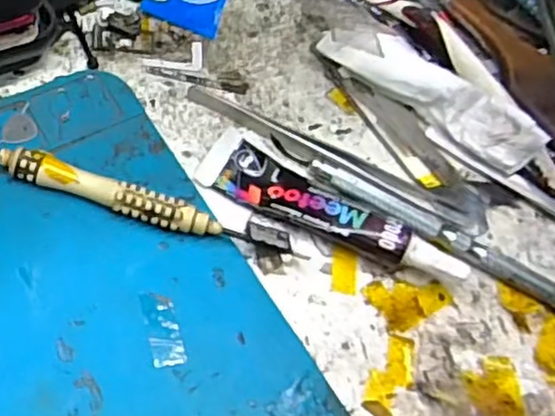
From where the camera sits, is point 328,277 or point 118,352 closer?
point 118,352

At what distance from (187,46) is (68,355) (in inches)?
6.39

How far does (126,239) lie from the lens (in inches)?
10.50

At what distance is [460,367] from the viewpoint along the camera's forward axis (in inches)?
11.38

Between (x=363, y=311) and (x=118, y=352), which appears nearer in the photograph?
(x=118, y=352)

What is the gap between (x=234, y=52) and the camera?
334mm

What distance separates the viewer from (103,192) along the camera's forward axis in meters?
0.262

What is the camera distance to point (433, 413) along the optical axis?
0.276 metres

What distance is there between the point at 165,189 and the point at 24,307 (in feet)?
0.254

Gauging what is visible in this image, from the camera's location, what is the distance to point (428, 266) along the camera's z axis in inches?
11.46

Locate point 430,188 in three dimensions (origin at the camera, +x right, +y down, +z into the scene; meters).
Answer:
(0.064, -0.010, 0.325)

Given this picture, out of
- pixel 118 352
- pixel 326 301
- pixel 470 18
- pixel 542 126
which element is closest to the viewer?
pixel 118 352

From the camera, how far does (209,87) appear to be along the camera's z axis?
1.040 ft

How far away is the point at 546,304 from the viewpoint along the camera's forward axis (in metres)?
0.313

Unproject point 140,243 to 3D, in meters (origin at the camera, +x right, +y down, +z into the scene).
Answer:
(-0.055, 0.014, 0.268)

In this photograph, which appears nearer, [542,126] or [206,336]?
[206,336]

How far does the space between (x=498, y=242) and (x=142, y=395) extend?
0.553 ft

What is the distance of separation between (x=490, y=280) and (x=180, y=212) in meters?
0.131

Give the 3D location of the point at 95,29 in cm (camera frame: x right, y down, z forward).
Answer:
(-8.8, -8.8, 31.2)

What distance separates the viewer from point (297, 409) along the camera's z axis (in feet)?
0.847

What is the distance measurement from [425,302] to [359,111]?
0.093 meters

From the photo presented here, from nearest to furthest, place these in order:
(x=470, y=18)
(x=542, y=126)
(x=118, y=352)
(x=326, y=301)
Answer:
(x=118, y=352)
(x=326, y=301)
(x=542, y=126)
(x=470, y=18)

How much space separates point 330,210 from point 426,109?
3.20 inches
